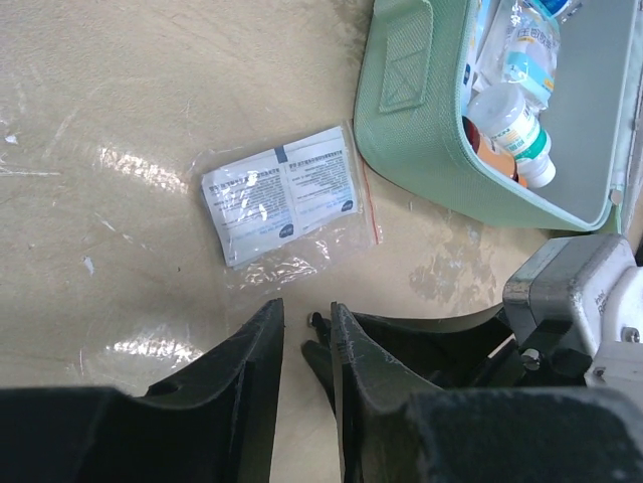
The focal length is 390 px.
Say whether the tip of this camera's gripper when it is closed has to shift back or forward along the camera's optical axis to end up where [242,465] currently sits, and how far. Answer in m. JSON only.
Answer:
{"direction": "back", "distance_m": 0.070}

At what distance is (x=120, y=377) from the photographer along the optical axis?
0.614 ft

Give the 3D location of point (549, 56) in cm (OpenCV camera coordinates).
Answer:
(18.6, -15.7, 32.5)

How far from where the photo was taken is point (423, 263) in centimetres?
31.5

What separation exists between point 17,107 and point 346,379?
6.74 inches

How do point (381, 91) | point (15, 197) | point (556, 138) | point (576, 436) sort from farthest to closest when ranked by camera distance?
point (556, 138) → point (381, 91) → point (15, 197) → point (576, 436)

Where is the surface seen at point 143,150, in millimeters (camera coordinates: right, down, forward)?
(-89, -45, 186)

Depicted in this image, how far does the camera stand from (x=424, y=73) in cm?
21.3

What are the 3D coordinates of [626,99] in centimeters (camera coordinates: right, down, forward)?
(25.8, -12.5, 33.4)

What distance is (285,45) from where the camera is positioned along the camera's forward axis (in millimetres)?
228

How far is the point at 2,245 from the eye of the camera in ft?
0.517

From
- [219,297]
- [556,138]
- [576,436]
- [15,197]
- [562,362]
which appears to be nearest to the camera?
[576,436]

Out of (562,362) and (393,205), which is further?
(393,205)

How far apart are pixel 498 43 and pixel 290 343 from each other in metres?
0.292

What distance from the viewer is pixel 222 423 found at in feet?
0.205

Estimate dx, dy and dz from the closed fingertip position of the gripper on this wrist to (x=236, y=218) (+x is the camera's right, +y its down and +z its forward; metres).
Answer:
(-0.040, -0.038, 0.057)

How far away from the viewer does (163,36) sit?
7.41 inches

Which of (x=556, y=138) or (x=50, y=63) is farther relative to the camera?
(x=556, y=138)

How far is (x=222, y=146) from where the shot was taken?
8.25 inches

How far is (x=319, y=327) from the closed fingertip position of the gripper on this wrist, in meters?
0.107

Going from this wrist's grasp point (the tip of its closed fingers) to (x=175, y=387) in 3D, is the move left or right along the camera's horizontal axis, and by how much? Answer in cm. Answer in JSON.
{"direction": "left", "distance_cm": 1.9}

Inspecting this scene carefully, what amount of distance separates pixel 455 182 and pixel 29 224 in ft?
0.724

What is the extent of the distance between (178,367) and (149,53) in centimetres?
15.6

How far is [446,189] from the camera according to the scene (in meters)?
0.261

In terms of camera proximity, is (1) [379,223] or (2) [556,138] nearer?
(1) [379,223]

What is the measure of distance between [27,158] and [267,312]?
0.125 meters

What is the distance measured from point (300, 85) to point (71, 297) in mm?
167
